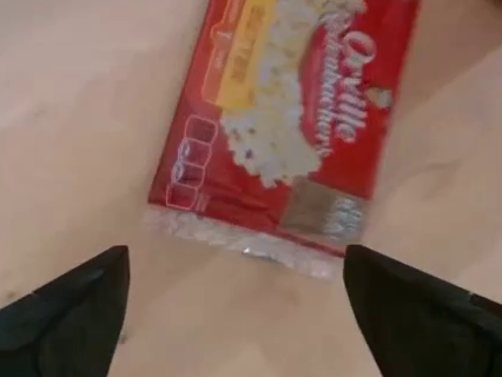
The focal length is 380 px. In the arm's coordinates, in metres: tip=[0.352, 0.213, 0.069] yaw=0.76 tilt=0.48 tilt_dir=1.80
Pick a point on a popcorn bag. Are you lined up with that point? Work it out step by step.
Popcorn bag: at (263, 186)
Where the gripper would land: (191, 252)
Error right in the image ≈ 0.030 m
Error up in the image ≈ 0.030 m
Image right, in the arm's axes = (cos(yaw), sin(yaw)) = (cos(0.76), sin(0.76)) = (0.725, 0.689)
Image up, in the arm's axes = (-sin(yaw), cos(yaw)) = (-0.689, 0.725)
Move = error right × image right + error up × image up = 0.030 × (0.725, 0.689) + 0.030 × (-0.689, 0.725) = (0.001, 0.042) m
Goal = tip + move = (0.352, 0.213) + (0.001, 0.042) = (0.353, 0.255) m
Length of the move = √(0.001² + 0.042²) = 0.042 m
Lined up (within 0.02 m)? 0.042 ≥ 0.02, so no
